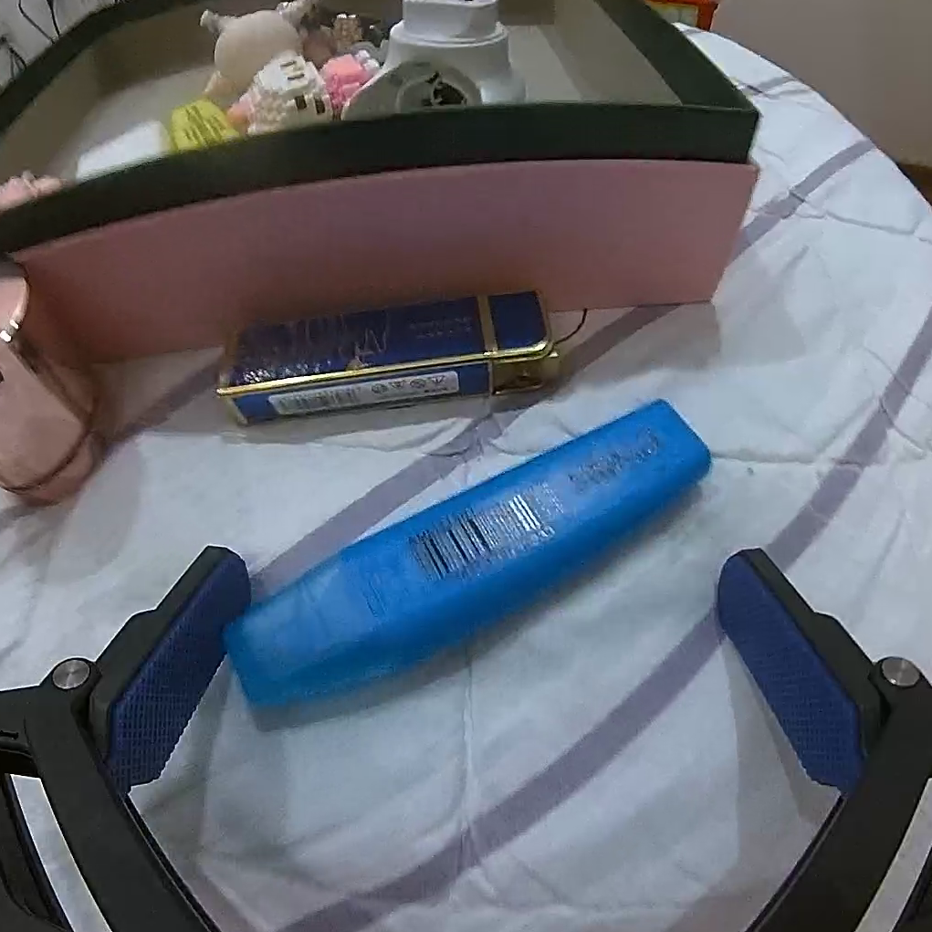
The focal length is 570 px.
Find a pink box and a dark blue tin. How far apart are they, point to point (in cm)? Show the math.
Pink box: pixel (400, 236), depth ≈ 12.0 cm
Dark blue tin: pixel (391, 364), depth ≈ 12.5 cm
Offset in the image plane ≈ 2.8 cm
Depth offset = 12.5 − 12.0 = 0.5 cm
Straight-line distance = √(offset in the image plane² + depth offset²) = √(2.8² + 0.5²) = 2.8 cm
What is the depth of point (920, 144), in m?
1.31
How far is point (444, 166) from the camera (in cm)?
10.7
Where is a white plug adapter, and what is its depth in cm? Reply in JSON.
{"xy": [455, 45], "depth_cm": 14.4}
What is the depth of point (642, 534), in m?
0.11
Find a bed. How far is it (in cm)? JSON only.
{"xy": [582, 775], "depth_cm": 8.5}
